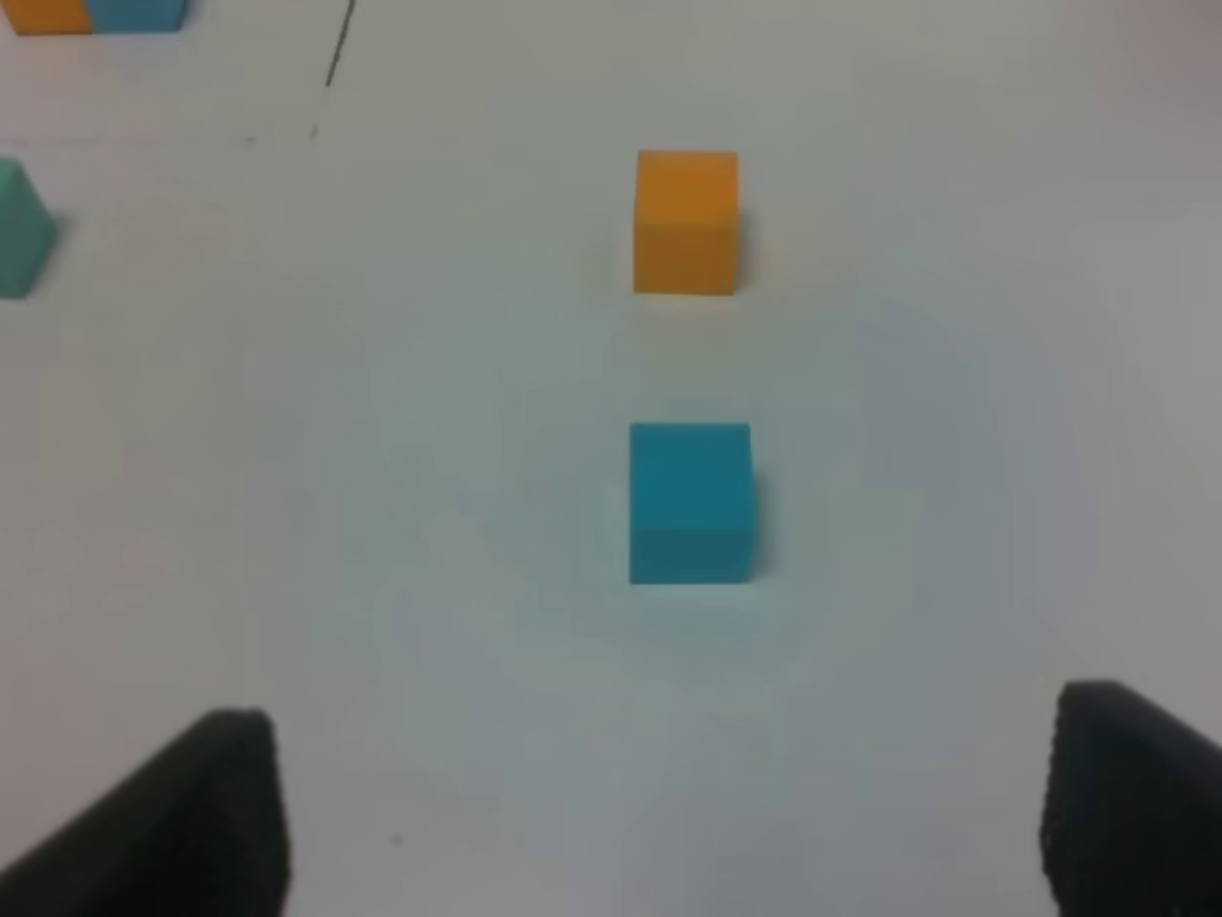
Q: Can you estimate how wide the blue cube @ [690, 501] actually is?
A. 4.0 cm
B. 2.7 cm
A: A
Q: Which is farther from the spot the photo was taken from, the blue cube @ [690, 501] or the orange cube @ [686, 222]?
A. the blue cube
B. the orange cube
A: B
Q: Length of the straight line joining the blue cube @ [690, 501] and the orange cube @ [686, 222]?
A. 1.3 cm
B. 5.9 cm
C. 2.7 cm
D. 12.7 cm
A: D
